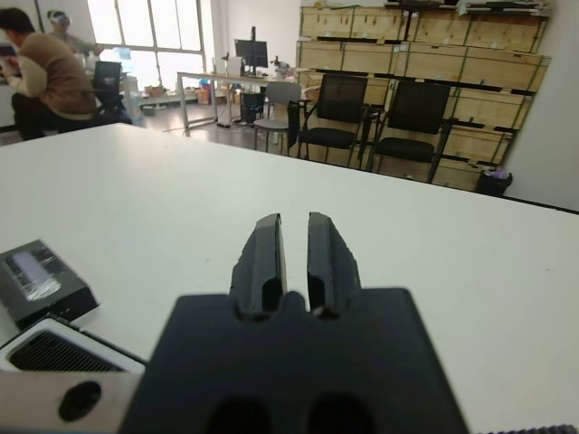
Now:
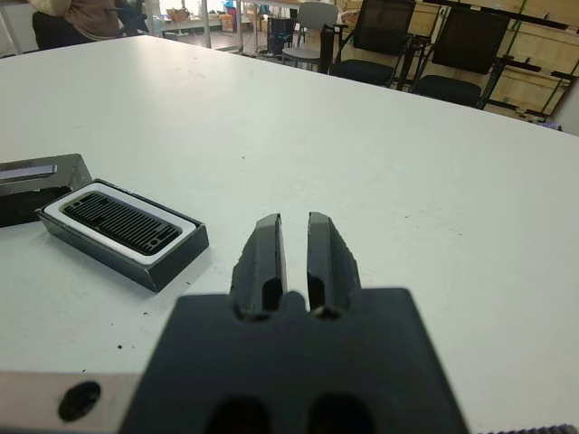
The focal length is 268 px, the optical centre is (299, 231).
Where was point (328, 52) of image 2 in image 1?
[296, 123]
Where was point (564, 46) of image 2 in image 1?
[502, 105]
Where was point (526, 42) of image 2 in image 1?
[468, 105]
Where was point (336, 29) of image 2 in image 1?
[301, 103]
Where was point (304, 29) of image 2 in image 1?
[273, 102]
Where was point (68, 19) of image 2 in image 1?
[43, 100]
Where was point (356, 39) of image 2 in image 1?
[320, 110]
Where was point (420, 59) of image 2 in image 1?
[377, 124]
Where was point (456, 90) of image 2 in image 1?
[412, 150]
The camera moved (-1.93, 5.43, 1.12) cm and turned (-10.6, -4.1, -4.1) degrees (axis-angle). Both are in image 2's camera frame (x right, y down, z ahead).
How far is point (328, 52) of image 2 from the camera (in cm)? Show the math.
Match in image 1: (296, 123)
Lens distortion: small
With the camera's turn undone = (296, 123) rotated by (10.6, 4.1, 4.1) degrees = (326, 60)
Parallax in y = 60 − 52 = 8 px, too small to triangulate
Depth ≈ 222.2 cm
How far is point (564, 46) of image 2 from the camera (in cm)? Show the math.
Match in image 1: (502, 105)
Lens distortion: too large to triangulate
Depth ≈ 189.1 cm
